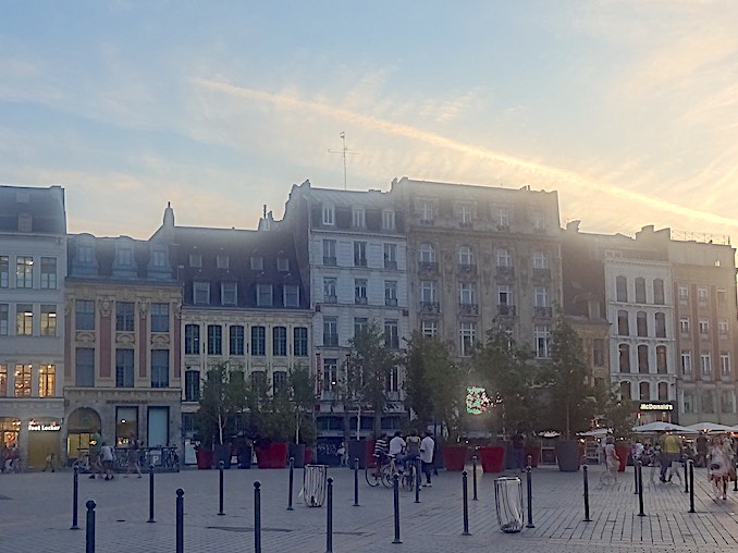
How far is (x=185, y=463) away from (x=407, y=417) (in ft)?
46.0

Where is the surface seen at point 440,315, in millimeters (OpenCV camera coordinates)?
(5171, 2880, 71218)

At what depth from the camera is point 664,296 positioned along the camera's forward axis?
80523 mm

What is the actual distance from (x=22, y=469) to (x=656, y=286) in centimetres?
5154

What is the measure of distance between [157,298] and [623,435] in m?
31.0

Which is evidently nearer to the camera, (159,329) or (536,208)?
(159,329)

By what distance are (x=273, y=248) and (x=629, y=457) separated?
110 feet

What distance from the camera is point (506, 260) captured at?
73.6m

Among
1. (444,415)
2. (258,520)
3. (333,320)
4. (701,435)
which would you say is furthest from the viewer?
(333,320)

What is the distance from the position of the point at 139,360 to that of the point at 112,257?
731 centimetres

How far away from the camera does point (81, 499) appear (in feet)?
81.8

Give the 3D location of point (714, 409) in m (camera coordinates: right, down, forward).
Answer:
(28.36, 11.05, 80.58)

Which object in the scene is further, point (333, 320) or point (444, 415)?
point (333, 320)

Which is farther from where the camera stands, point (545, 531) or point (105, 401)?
point (105, 401)

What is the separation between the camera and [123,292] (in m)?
61.9

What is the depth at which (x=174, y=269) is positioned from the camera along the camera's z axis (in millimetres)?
65391

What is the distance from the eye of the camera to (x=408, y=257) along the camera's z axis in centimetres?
7133

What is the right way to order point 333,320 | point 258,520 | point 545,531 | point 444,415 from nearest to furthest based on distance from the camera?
point 258,520 < point 545,531 < point 444,415 < point 333,320

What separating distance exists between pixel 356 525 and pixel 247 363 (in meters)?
48.8

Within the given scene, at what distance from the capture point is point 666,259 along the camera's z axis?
8110cm

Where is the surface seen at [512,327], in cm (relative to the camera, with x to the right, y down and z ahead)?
(1052, 380, 7209)

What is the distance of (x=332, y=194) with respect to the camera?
7037 cm

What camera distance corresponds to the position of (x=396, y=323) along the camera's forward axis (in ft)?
230
